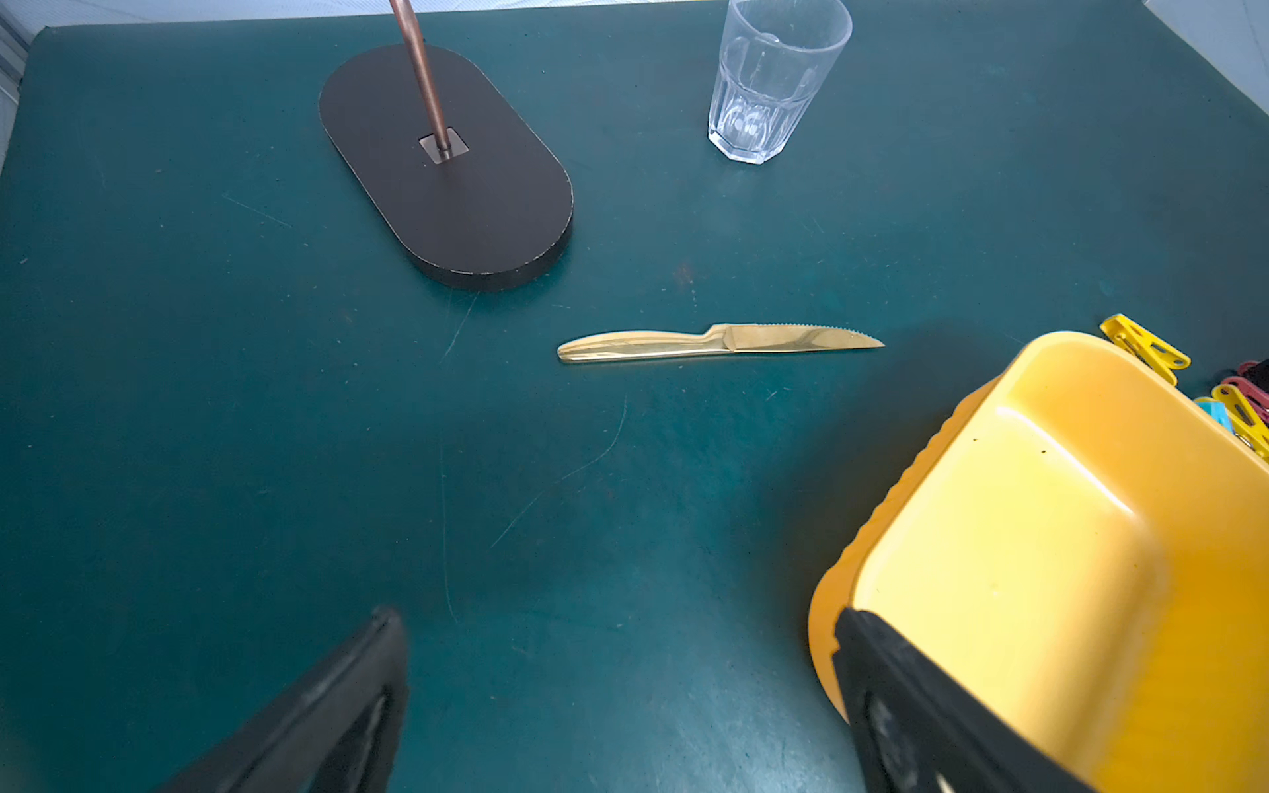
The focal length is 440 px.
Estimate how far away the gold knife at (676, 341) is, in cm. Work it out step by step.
Real size ~ 20.3 cm
Edges: (559, 347), (860, 333)
Apparent size = sqrt((860 - 559)**2 + (347 - 333)**2) = 301 px
Depth = focal length * real size / apparent size = 440 * 20.3 / 301 = 29.7 cm
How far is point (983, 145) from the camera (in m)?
0.398
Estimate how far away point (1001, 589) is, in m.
0.246
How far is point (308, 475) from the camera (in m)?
0.231
